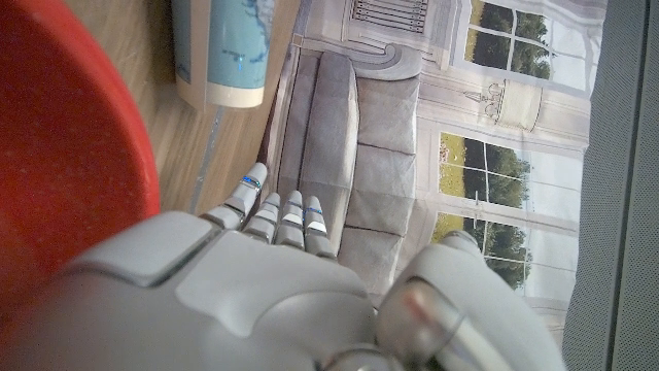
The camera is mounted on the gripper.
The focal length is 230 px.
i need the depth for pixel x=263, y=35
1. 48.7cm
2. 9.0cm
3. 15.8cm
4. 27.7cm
3
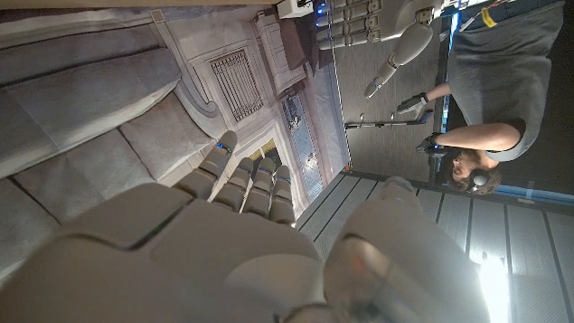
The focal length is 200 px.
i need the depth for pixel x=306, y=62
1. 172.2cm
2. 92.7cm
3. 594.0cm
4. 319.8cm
2
